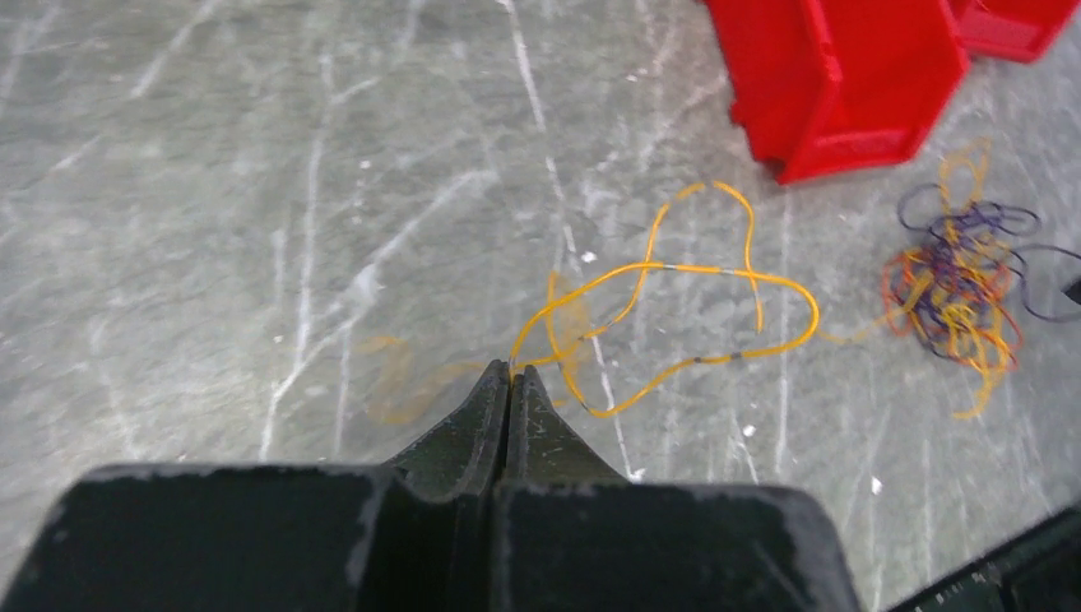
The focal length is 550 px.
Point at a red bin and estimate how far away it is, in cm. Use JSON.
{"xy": [853, 83], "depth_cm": 39.0}
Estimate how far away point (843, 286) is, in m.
0.374
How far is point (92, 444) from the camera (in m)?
0.221
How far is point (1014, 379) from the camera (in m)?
0.419
